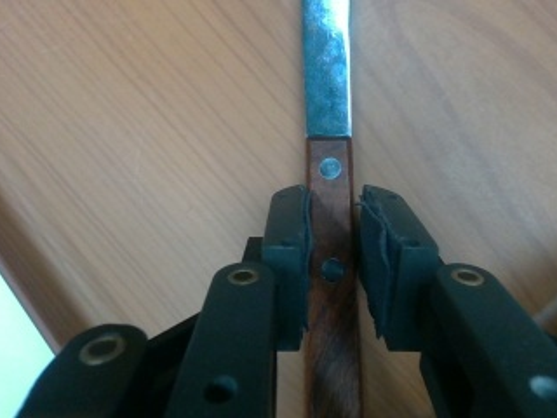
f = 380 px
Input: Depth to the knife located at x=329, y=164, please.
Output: 9.3 centimeters
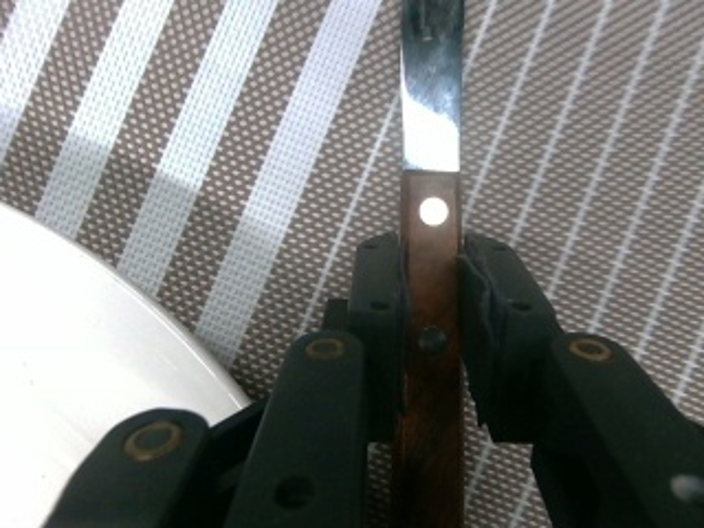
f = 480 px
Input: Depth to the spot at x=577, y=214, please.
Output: 11.0 centimeters
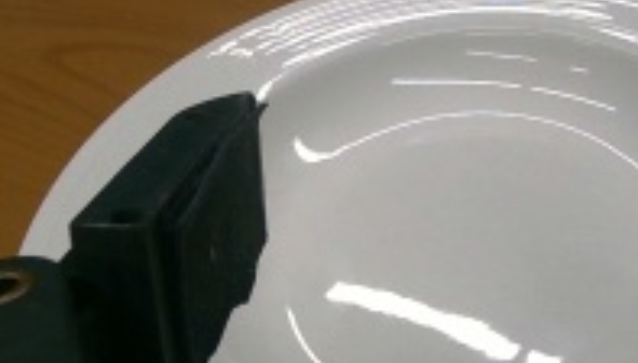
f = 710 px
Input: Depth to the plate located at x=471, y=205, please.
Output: 19.9 centimeters
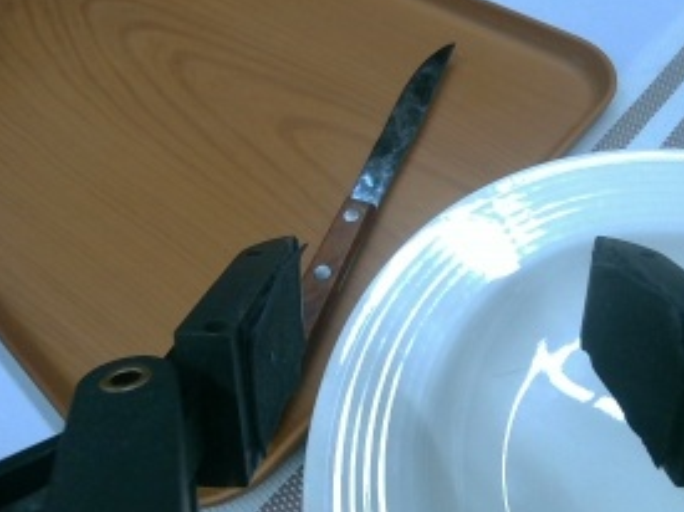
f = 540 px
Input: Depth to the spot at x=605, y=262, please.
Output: 9.1 centimeters
